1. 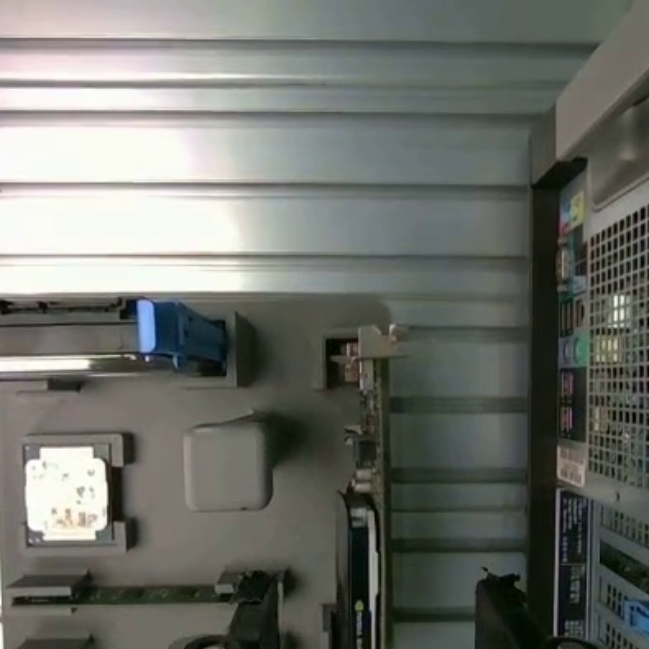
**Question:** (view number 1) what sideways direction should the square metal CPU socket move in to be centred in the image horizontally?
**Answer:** right

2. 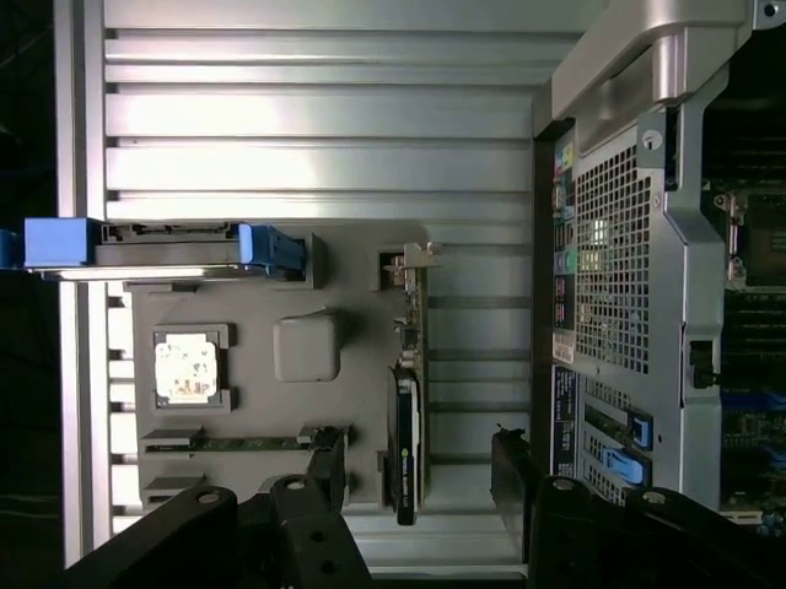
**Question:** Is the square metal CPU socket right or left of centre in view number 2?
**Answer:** left

